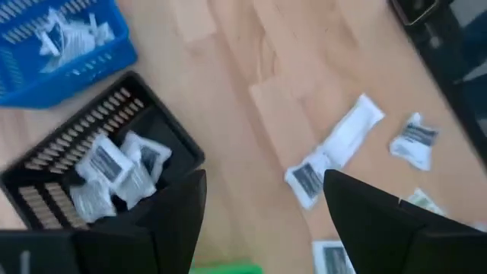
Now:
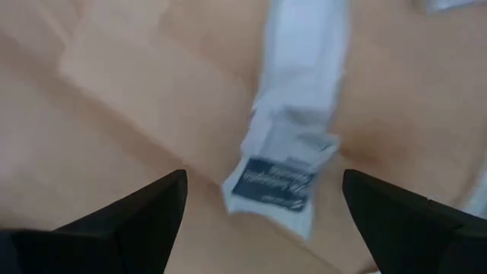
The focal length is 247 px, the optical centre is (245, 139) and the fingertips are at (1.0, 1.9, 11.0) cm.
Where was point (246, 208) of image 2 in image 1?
[290, 182]
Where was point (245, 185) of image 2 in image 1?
[297, 172]
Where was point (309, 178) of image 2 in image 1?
[320, 184]
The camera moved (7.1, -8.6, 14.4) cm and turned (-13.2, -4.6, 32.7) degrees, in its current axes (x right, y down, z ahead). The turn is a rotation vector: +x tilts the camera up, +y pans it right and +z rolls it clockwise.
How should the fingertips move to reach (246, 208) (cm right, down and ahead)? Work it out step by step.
In image 1: (290, 182)
Lens distortion: small
Without the rotation = (290, 182) rotated by (13.2, 4.6, -32.7) degrees = (310, 91)
Shift in y = 91 − 208 = -117 px
Pixels from centre = 91 − 139 = -48 px
Depth = (focal length × move down − pixels from centre × move ahead) / shift = (247 × (-8.6) − (-48) × 14.4) / (-117) = (-2124.2 − (-691.2)) / (-117) = -1433 / (-117) = 12.2 cm
Right of the camera = (x − centre x) × depth / focal length = (246 − 245) × 12.2 / 247 = 0.0 cm
Down from the camera = (y − centre y) × depth / focal length = (208 − 139) × 12.2 / 247 = 3.4 cm
From the fingertips = (right, down, depth) − fingertips = (0.0, 3.4, 12.2) − (1.0, 1.9, 11.0) = (-1.0, 1.5, 1.2) cm
If I closed now, would that point be between the fingertips? no
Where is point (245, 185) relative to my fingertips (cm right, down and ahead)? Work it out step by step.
In image 1: (297, 172)
Lens distortion: small
Without the rotation = (297, 172) rotated by (13.2, 4.6, -32.7) degrees = (312, 78)
Shift in y = 78 − 185 = -107 px
Pixels from centre = 78 − 139 = -61 px
Depth = (focal length × move down − pixels from centre × move ahead) / shift = (247 × (-8.6) − (-61) × 14.4) / (-107) = (-2124.2 − (-878.4)) / (-107) = -1245.8 / (-107) = 11.6 cm
Right of the camera = (x − centre x) × depth / focal length = (245 − 245) × 11.6 / 247 = 0.0 cm
Down from the camera = (y − centre y) × depth / focal length = (185 − 139) × 11.6 / 247 = 2.2 cm
From the fingertips = (right, down, depth) − fingertips = (0.0, 2.2, 11.6) − (1.0, 1.9, 11.0) = (-1.0, 0.3, 0.6) cm
If I closed now, would that point be between the fingertips? maybe
